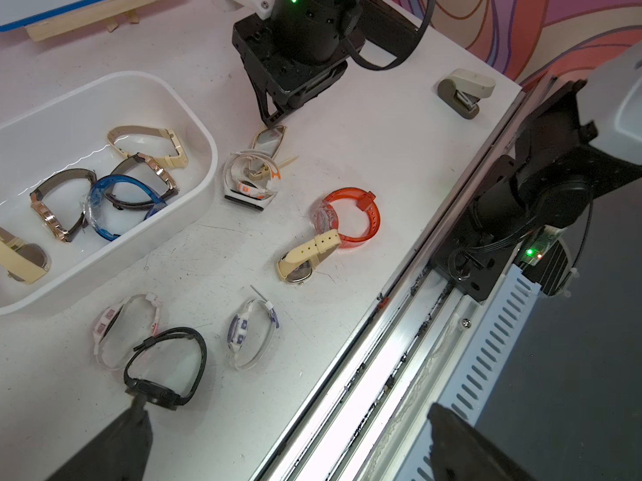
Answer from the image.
Query: Am I to the right of the cream strap watch @ <1, 251>, meaning I should slide left? Return JSON.
Result: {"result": true}
Query: gripper pushed 5 inches where it points... still short of the cream strap watch @ <1, 251>? Return JSON.
Result: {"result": true}
